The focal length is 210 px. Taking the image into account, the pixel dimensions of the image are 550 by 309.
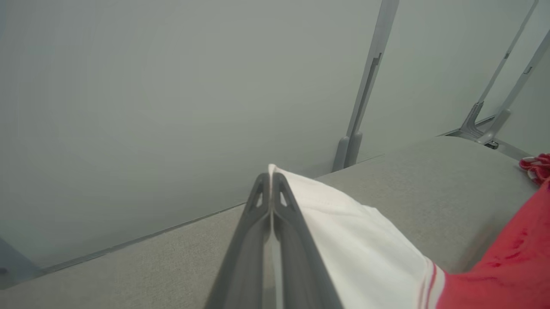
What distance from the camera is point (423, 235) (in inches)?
10.06

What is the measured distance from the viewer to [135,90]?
36.8 cm

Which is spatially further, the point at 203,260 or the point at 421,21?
the point at 421,21

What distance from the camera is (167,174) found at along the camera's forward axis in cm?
48.7

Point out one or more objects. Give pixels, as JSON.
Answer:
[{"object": "white sleeve", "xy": [344, 223]}]

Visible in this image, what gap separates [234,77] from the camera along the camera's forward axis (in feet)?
1.448

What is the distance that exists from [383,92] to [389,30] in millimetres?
187

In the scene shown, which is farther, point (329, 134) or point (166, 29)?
point (329, 134)

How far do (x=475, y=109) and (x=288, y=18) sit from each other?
1220 millimetres

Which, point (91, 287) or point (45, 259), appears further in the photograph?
point (45, 259)

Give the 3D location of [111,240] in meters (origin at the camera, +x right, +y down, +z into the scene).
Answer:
(-0.409, 0.188, 0.506)

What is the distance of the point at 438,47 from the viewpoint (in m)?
0.690

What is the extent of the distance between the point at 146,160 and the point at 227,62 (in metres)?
0.269

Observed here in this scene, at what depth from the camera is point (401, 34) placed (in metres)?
0.601

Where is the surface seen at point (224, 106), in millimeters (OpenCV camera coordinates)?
(-113, -129, 464)

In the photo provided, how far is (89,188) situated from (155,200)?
0.134 m

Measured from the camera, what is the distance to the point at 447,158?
0.419m

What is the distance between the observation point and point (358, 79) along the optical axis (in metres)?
0.616
